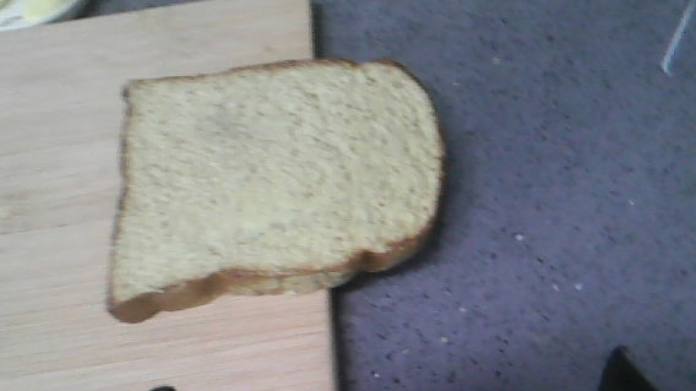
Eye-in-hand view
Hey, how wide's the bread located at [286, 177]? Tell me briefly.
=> I'd estimate 13.8 centimetres.
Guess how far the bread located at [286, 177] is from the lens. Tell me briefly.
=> Approximately 25.9 centimetres.
